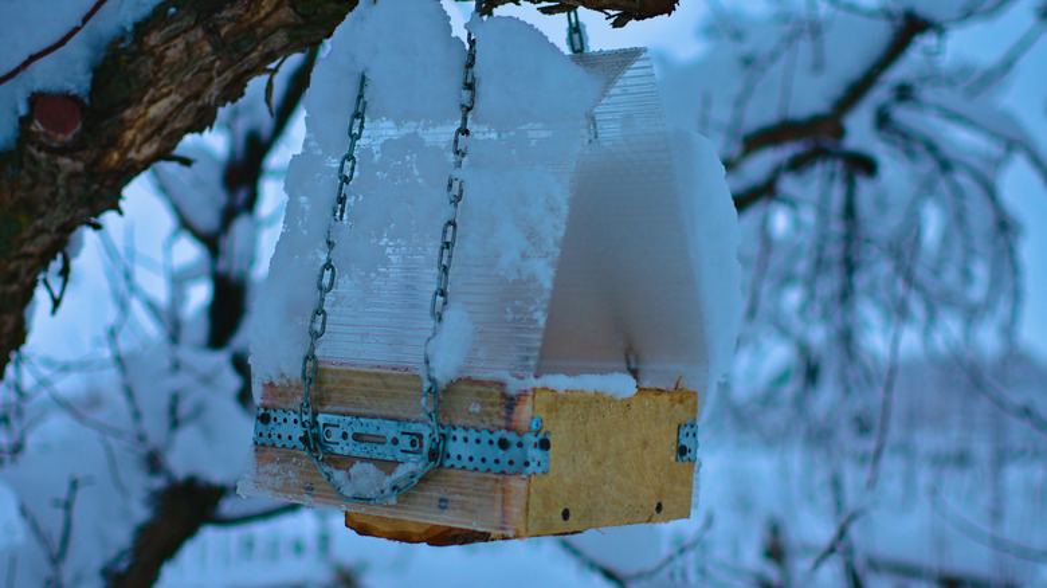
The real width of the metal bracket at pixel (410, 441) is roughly 0.03 meters.
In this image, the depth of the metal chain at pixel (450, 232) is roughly 0.82 meters.
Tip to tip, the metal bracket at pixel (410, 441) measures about 0.22 meters.
